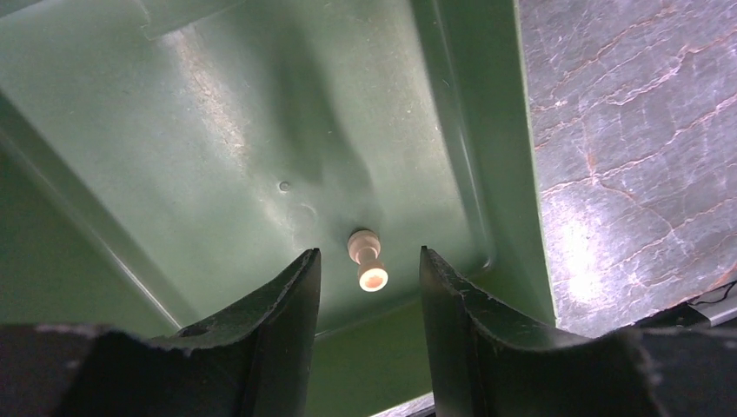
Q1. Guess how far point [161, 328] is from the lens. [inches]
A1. Its depth is about 8 in.

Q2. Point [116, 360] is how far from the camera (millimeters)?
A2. 35 mm from the camera.

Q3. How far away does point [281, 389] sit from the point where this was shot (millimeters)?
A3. 81 mm or so.

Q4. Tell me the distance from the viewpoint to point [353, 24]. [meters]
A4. Roughly 0.15 m from the viewpoint.

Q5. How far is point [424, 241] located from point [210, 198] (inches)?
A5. It's about 4 in.

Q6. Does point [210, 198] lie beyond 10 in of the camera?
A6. no

